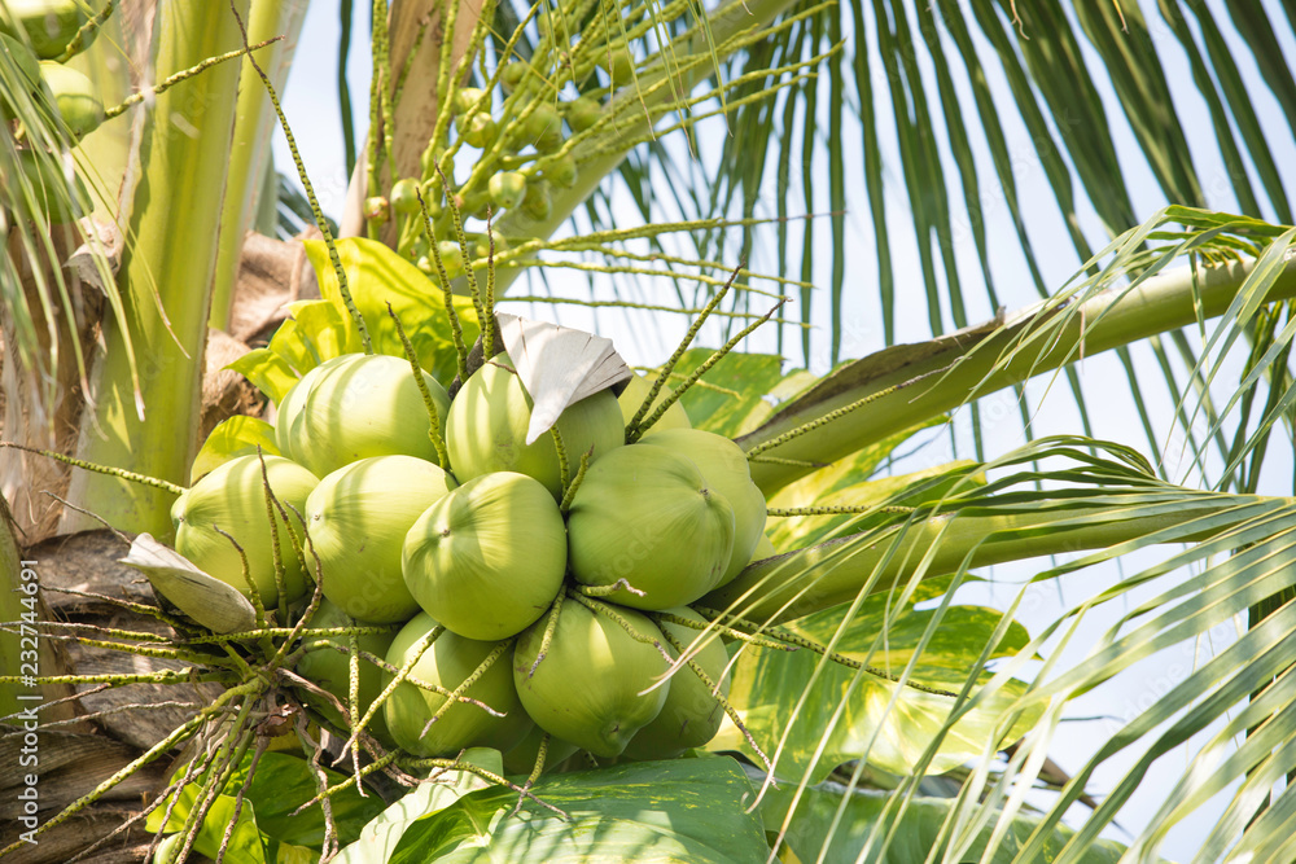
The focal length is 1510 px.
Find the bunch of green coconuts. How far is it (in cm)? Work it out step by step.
Position in the image: (494, 556)
Opposite edges: (204, 478), (717, 639)
Apparent span = √((717 - 204)² + (639 - 478)²) = 538 px
Real span ≈ 57.6 cm
Distance from the camera = focal length × real span / apparent span = 1510 × 57.6 / 538 = 161.7 cm
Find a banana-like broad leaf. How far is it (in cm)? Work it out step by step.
Position in the image: (872, 697)
Opposite edges: (722, 726), (1028, 640)
Apparent span = √((1028 - 722)² + (726 - 640)²) = 318 px
Real span ≈ 42.3 cm
Distance from the camera = focal length × real span / apparent span = 1510 × 42.3 / 318 = 200.9 cm
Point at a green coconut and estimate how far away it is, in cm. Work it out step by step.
Position in the image: (507, 426)
Opposite edges: (446, 422), (624, 437)
Apparent span = √((624 - 446)² + (437 - 422)²) = 179 px
Real span ≈ 19.5 cm
Distance from the camera = focal length × real span / apparent span = 1510 × 19.5 / 179 = 164.5 cm
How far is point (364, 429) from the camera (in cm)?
168.5
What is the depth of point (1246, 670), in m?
1.170
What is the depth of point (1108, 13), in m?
2.582
